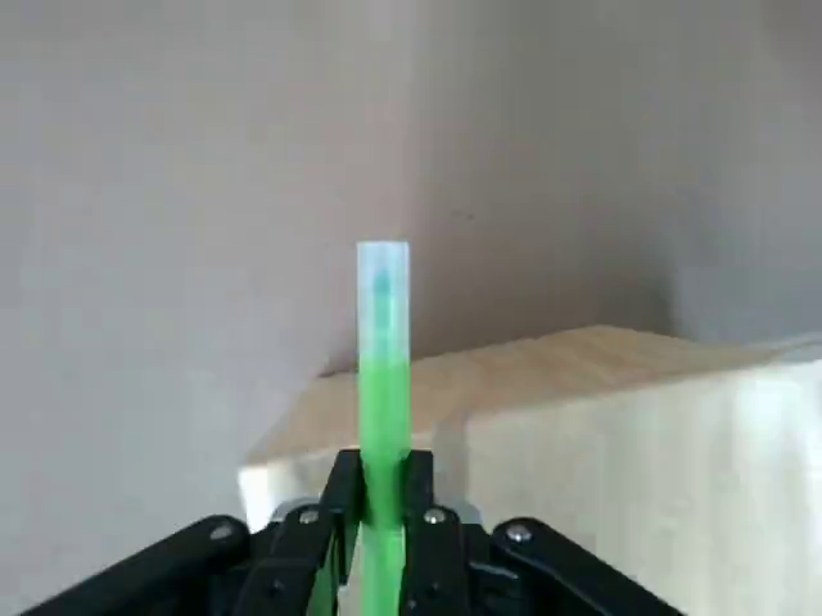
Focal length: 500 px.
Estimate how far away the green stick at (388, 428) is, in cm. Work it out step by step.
True span ≈ 1.6 cm
Edge pixels: (357, 428), (410, 428)
Span in pixels = 410 − 357 = 53 px
Depth = focal length × true span ÷ span in pixels = 500 × 1.6 ÷ 53 = 15.1 cm
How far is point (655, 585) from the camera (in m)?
0.243
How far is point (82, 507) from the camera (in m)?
0.434
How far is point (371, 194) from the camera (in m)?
0.427
